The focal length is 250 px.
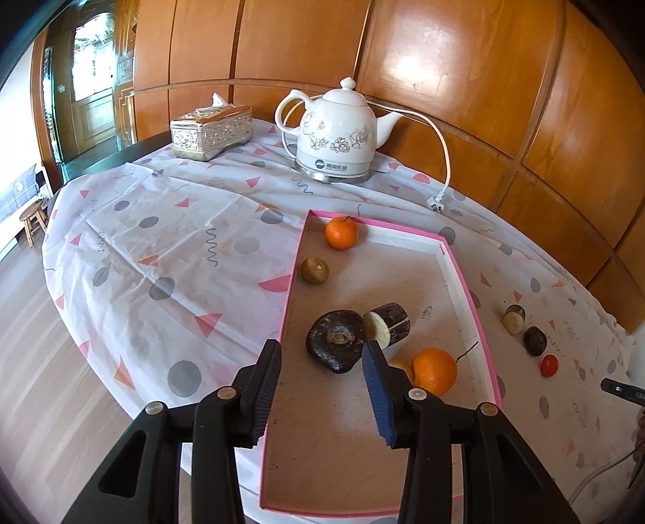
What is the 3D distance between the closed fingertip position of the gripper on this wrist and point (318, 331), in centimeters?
5.7

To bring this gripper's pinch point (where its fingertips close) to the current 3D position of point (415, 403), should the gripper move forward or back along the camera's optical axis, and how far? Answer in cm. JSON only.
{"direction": "back", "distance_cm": 6.1}

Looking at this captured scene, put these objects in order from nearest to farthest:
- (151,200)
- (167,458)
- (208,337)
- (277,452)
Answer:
(167,458), (277,452), (208,337), (151,200)

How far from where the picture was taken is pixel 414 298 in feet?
0.845

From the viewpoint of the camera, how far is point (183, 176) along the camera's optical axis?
38.0cm

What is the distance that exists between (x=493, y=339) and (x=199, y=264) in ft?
1.147

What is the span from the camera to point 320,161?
0.400 metres

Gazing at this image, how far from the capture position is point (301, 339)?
20.5 centimetres

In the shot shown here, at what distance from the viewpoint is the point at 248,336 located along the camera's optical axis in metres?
0.200

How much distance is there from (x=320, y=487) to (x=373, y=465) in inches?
1.64

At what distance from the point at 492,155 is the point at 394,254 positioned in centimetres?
35.4

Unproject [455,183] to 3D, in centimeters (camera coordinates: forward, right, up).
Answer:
(45.3, 29.4, 21.3)

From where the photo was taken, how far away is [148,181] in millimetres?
363

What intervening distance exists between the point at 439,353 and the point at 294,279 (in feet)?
0.462

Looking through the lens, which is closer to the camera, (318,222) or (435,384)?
(435,384)

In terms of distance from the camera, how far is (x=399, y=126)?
435mm

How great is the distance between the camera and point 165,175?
14.98 inches

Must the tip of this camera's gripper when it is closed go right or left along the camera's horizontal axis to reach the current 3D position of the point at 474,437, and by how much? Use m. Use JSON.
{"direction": "right", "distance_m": 0.049}

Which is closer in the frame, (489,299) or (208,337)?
(208,337)

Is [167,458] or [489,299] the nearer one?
[167,458]

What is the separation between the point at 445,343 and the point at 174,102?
109.4 cm

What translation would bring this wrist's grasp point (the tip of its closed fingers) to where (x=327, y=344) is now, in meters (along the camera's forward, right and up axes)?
(0.050, 0.005, -0.013)

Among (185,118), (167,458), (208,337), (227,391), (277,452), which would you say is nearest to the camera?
(167,458)

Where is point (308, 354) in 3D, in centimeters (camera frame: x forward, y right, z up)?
(19.7, -1.0, -6.0)

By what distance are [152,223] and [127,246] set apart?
0.054 meters

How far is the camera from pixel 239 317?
21.2 centimetres

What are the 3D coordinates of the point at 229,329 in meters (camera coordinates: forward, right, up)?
(0.202, -0.079, -0.042)
